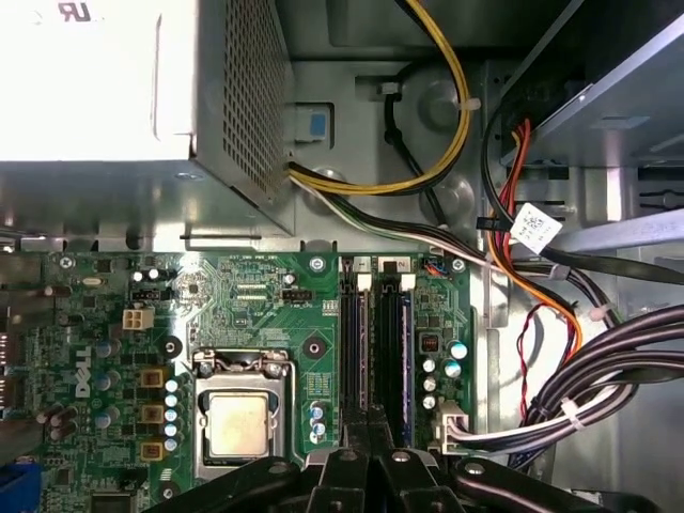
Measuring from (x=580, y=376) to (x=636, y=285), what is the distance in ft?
0.368

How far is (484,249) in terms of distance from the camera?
0.741ft

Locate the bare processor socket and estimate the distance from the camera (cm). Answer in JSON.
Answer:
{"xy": [237, 421], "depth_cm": 21.1}

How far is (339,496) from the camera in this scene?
0.281 feet

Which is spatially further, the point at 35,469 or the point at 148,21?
the point at 35,469

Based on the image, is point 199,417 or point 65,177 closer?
point 65,177

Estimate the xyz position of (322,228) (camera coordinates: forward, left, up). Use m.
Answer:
(0.230, 0.009, 0.018)

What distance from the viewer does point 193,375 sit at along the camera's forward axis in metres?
0.213

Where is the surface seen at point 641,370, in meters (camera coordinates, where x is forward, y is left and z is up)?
(0.146, -0.105, -0.038)

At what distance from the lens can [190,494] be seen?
89mm

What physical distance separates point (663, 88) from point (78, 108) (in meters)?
0.162

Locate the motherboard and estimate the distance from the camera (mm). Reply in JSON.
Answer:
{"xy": [258, 310], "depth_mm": 219}

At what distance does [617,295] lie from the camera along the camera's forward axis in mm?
235

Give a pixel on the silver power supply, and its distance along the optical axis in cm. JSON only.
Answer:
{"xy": [140, 96], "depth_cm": 8.0}

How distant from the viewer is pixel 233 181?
4.28 inches

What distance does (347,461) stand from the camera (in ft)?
0.340

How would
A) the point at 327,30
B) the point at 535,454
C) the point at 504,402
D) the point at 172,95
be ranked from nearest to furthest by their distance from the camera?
the point at 172,95
the point at 535,454
the point at 327,30
the point at 504,402

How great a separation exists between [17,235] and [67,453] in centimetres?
11.6

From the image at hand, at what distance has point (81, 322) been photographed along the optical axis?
219 mm

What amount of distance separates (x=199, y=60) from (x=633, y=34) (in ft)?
0.402
